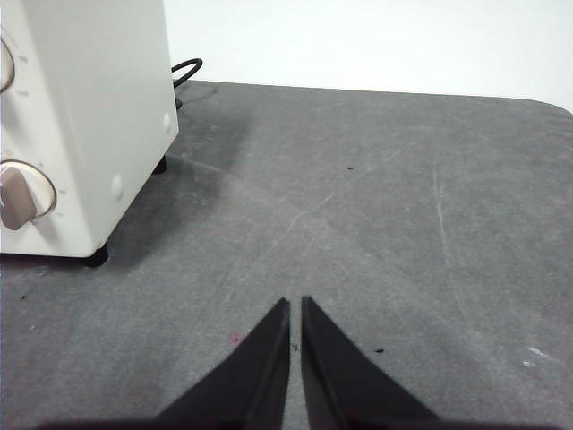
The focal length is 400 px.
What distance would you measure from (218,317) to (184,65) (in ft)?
1.499

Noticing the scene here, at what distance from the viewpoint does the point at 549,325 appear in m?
0.271

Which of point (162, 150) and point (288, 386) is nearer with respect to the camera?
point (288, 386)

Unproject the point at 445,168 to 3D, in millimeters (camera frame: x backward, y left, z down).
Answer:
(-454, -170, -50)

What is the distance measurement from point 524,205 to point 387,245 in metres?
0.164

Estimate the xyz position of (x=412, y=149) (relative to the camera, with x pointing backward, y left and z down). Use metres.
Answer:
(-0.494, -0.145, -0.079)

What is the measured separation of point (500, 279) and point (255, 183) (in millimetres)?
234

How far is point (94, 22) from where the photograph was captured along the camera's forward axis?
24.1cm

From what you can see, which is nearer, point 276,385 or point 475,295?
point 276,385

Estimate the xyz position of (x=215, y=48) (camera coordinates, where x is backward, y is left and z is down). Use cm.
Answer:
(-65.0, 12.6, -26.5)

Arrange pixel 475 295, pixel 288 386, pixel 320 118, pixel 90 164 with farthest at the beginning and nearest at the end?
pixel 320 118 > pixel 475 295 > pixel 90 164 > pixel 288 386

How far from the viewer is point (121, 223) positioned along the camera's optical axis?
0.340m

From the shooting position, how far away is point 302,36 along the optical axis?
2.093ft

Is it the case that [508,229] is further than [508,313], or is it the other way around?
[508,229]

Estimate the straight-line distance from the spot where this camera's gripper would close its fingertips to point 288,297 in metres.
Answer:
0.160

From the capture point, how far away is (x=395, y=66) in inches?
25.94

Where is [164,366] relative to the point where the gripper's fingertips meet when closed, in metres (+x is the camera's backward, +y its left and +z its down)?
(-0.108, 0.075, 0.058)

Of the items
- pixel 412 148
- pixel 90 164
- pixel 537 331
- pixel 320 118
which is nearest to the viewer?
pixel 90 164

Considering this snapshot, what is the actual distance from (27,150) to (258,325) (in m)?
0.192

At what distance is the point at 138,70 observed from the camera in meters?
0.309

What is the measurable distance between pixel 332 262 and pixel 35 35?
23.0 centimetres

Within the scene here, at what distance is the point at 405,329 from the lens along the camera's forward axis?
26.2 centimetres

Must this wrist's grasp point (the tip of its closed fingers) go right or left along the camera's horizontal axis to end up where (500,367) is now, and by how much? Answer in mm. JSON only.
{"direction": "right", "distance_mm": 123}

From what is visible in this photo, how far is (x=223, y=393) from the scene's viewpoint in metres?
0.073

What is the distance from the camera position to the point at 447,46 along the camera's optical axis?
637mm

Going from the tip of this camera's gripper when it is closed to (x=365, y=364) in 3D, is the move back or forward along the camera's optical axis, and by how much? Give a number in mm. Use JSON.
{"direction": "back", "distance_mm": 41}

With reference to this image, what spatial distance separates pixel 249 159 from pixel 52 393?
0.966 feet
